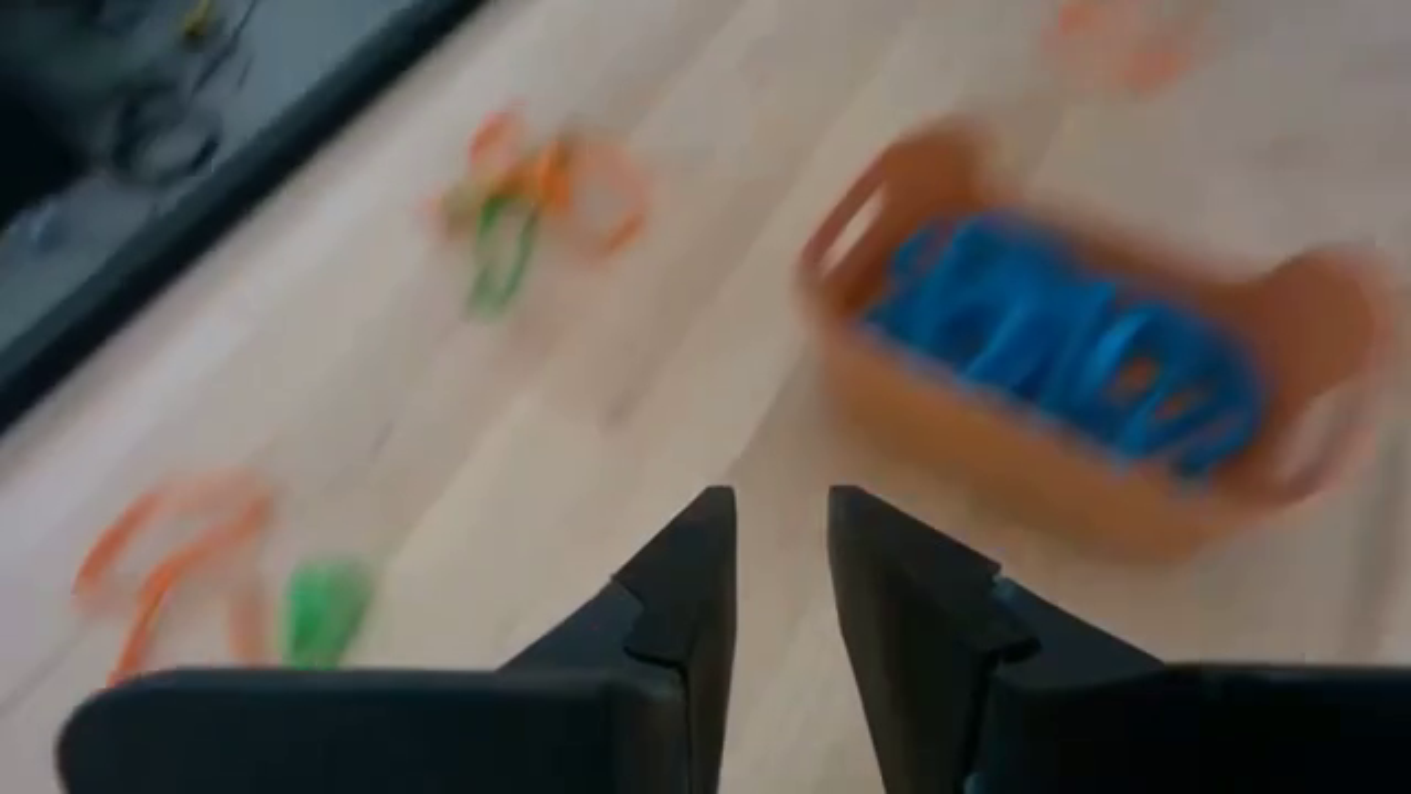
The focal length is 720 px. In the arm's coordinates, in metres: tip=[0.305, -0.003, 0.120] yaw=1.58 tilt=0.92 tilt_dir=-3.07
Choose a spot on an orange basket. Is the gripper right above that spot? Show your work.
Orange basket: pixel (1310, 312)
Where the gripper would land: (784, 691)
Error right in the picture ≈ 0.164 m
Error up in the picture ≈ 0.094 m
Picture right, in the arm's axes = (cos(yaw), sin(yaw)) = (cos(1.58), sin(1.58)) = (-0.009, 1.000)
Picture up, in the arm's axes = (-sin(yaw), cos(yaw)) = (-1.000, -0.009)
Move = error right × picture right + error up × picture up = 0.164 × (-0.009, 1.000) + 0.094 × (-1.000, -0.009) = (-0.095, 0.163) m
New position = tip + move = (0.305, -0.003) + (-0.095, 0.163) = (0.210, 0.160) m
Length of the move = √((-0.095)² + 0.163²) = 0.189 m
Lined up (within 0.02 m)? 0.189 ≥ 0.02, so no
